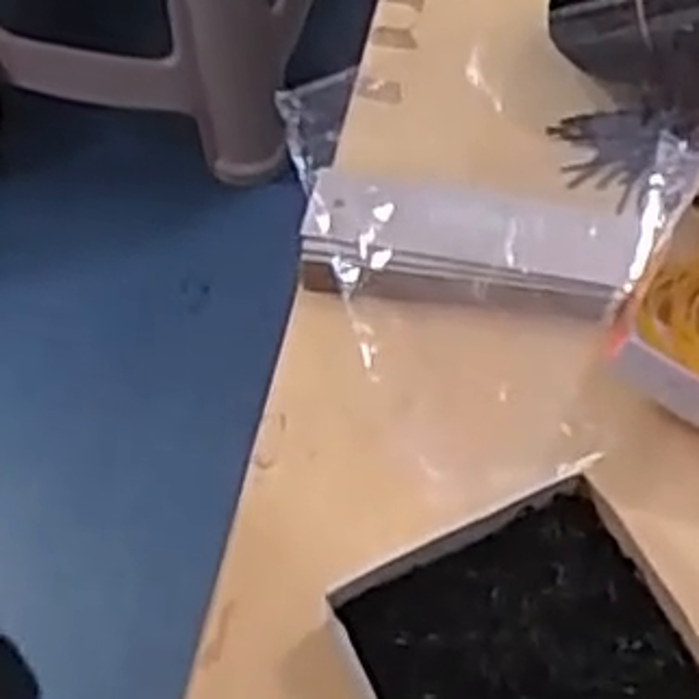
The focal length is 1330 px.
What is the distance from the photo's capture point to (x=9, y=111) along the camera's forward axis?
1435mm

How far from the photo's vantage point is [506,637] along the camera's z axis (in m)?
0.425

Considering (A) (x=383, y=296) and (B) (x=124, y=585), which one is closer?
(A) (x=383, y=296)

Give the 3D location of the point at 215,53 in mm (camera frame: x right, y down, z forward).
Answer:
(-132, -295, 1335)

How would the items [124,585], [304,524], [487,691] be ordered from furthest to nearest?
[124,585] → [304,524] → [487,691]

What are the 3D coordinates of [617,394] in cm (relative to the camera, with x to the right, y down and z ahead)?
(9.6, 1.6, 47.4)

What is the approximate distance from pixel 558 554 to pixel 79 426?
3.071 feet

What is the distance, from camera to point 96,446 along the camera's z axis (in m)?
1.296

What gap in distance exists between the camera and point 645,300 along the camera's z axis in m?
0.472

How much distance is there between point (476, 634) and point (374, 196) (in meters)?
0.170

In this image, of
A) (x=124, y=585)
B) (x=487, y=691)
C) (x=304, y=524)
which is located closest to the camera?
(x=487, y=691)

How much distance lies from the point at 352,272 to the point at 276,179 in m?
0.962

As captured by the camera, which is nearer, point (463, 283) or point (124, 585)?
point (463, 283)

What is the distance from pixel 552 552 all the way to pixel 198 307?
926 millimetres

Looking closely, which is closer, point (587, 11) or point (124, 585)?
point (587, 11)

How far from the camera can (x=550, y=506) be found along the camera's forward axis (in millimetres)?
449

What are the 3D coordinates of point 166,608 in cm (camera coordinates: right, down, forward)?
(-16.1, 22.8, 118.5)

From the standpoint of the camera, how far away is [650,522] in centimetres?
45.7

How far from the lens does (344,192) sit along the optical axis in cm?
50.3

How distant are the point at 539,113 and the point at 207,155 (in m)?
0.914

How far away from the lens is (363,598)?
428mm

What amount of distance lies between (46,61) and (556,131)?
941 millimetres

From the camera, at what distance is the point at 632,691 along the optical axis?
1.353ft
